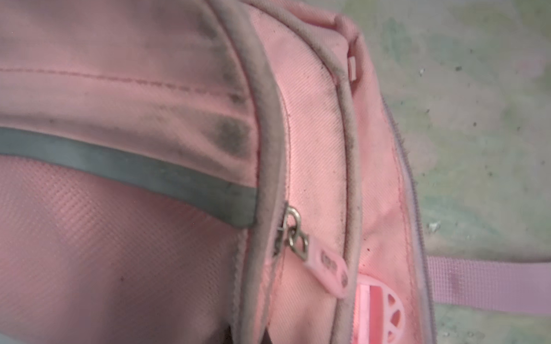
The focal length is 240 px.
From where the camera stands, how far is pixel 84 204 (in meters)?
0.076

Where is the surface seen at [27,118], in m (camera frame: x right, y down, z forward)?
(-0.083, -0.017, 0.074)

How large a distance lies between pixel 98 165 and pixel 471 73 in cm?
24.6

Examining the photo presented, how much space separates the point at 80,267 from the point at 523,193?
24.5cm

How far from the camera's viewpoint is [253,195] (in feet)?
0.236

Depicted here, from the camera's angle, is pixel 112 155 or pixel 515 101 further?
pixel 515 101

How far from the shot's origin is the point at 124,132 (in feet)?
0.225

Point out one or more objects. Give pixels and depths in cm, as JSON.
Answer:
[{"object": "student bag", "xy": [85, 243], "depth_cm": 7.9}, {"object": "round pink badge", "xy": [378, 319], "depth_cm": 13.0}]

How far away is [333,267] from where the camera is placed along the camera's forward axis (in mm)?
95

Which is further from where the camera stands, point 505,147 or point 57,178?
point 505,147

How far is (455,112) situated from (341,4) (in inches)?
5.18

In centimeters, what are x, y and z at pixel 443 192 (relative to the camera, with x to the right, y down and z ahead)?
(11.0, 1.4, 17.8)

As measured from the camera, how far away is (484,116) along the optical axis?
193 millimetres

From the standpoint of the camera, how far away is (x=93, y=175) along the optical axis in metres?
0.074

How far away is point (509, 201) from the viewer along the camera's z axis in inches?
6.79

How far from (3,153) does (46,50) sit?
1.46 inches

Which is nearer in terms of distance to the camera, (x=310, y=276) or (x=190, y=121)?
(x=190, y=121)

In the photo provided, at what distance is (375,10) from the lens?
23.6 cm
